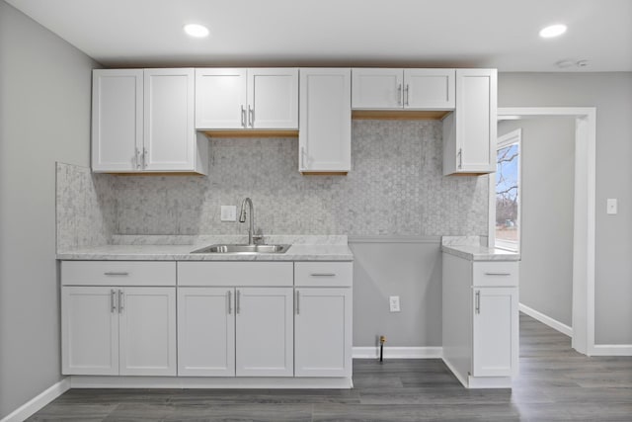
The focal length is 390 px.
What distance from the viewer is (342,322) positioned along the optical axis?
8.16ft

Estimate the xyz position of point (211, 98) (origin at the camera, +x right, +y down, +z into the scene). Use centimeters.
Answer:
(-76, -82, 281)

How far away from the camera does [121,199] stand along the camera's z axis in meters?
3.17

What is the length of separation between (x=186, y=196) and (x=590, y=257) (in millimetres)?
3329

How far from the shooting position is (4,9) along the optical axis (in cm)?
207

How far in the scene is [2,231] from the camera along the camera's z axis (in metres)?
2.06

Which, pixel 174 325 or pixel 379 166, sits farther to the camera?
pixel 379 166

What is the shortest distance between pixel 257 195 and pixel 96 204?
1.21 metres

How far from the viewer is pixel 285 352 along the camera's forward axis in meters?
2.50

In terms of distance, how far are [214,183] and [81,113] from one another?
1.04 metres

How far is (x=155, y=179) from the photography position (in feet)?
10.4

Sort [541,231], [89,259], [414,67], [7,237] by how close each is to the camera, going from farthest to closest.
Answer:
[541,231] > [414,67] > [89,259] > [7,237]

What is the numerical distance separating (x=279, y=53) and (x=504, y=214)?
12.1ft

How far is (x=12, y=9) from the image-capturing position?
83.5 inches

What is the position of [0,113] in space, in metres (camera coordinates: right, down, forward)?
(-1.67, -0.52, 2.05)

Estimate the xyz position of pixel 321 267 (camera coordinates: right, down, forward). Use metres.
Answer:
(0.04, 0.36, 2.49)

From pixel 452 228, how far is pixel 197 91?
7.39 feet

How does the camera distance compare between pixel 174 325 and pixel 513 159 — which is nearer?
pixel 174 325

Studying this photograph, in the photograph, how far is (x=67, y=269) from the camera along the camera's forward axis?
2.49m

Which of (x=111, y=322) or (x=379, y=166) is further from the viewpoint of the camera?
(x=379, y=166)

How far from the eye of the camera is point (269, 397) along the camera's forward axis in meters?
2.45

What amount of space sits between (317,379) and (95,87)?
2.60m

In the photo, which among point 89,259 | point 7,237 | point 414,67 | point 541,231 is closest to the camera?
point 7,237
